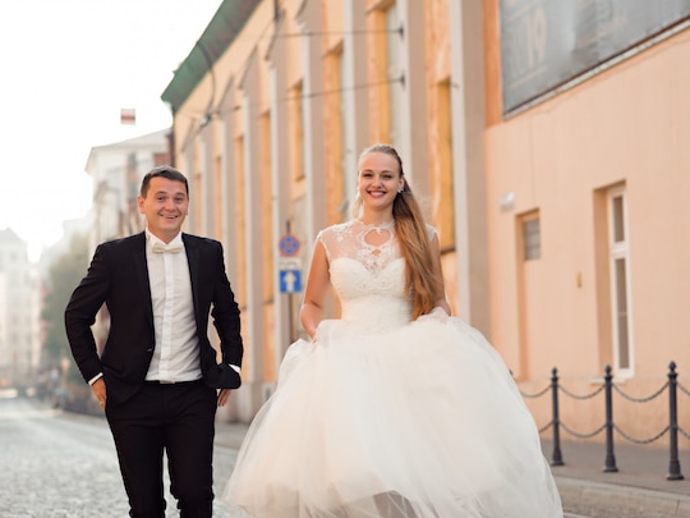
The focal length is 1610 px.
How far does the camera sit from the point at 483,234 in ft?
85.2

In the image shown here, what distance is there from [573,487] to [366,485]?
26.6ft

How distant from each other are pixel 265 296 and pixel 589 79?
975 inches

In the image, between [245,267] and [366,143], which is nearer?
[366,143]

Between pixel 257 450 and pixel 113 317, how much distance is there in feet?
2.66

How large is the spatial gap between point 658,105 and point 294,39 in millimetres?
22137

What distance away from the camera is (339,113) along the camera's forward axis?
1422 inches

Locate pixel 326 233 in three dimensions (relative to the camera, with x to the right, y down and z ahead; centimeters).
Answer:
(-8, -11, 696)

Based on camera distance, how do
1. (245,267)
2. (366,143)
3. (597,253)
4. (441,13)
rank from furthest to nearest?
(245,267) → (366,143) → (441,13) → (597,253)

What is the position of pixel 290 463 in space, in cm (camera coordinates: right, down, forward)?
(-22, 82, 644)

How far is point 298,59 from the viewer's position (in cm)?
3997

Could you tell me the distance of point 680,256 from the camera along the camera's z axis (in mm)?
18750

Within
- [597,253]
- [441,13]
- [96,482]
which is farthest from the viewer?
[441,13]

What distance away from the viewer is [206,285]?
669 cm

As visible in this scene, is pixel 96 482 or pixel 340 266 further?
pixel 96 482

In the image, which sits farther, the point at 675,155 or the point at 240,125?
the point at 240,125

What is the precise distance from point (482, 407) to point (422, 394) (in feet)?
0.82

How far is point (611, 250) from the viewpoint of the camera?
2165 centimetres

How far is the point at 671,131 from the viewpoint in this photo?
62.0 feet

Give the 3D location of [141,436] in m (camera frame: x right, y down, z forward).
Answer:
(-0.83, 0.72, 6.56)

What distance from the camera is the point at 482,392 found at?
21.7ft

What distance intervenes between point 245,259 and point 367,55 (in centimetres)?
1587

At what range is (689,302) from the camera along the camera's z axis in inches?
730
